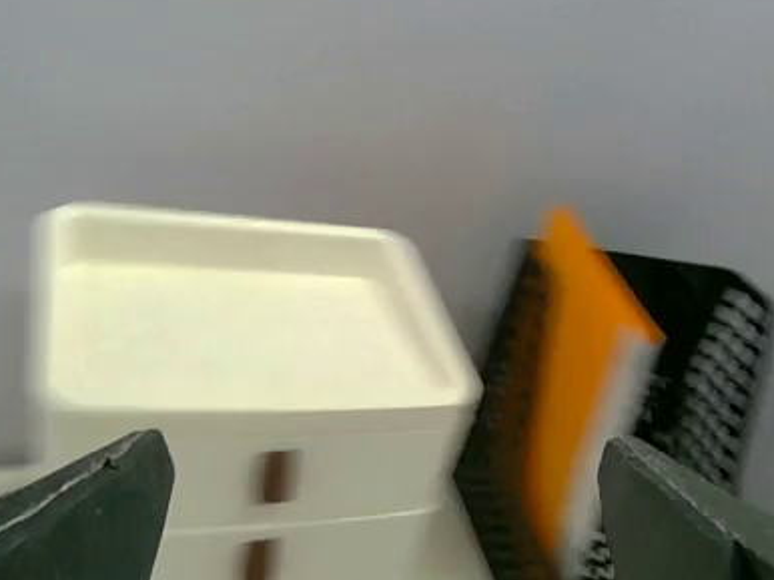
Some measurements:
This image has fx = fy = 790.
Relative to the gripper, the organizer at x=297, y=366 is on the left.
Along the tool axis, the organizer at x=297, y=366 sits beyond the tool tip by ten inches.
